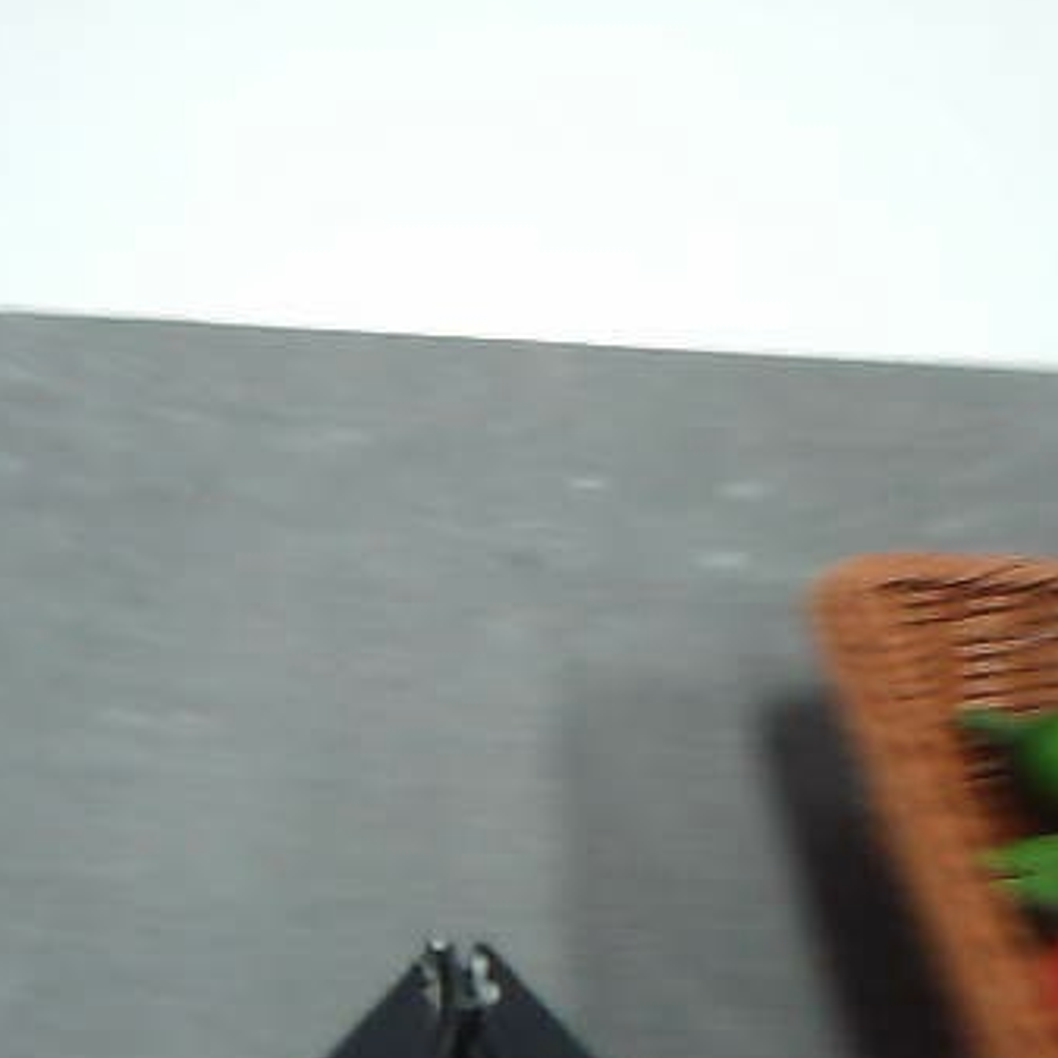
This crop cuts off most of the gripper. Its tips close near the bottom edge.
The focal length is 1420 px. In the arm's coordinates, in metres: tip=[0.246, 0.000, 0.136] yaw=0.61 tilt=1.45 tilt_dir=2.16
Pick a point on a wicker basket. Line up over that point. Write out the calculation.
Wicker basket: pixel (933, 638)
Going straight down, the gripper lands: below the image
Gap right in the image: about 0.132 m
Gap up in the image: about 0.247 m
Image right, in the arm's axes = (cos(yaw), sin(yaw)) = (cos(0.61), sin(0.61)) = (0.820, 0.573)
Image up, in the arm's axes = (-sin(yaw), cos(yaw)) = (-0.573, 0.820)
Move = gap right * image right + gap up * image up = 0.132 * (0.820, 0.573) + 0.247 * (-0.573, 0.820) = (-0.033, 0.278) m
New position = tip + move = (0.246, 0.000) + (-0.033, 0.278) = (0.213, 0.278) m
Length of the move = sqrt((-0.033)^2 + 0.278^2) = 0.280 m
Lined up before moving (within 0.02 m)? 0.280 >= 0.02, so no
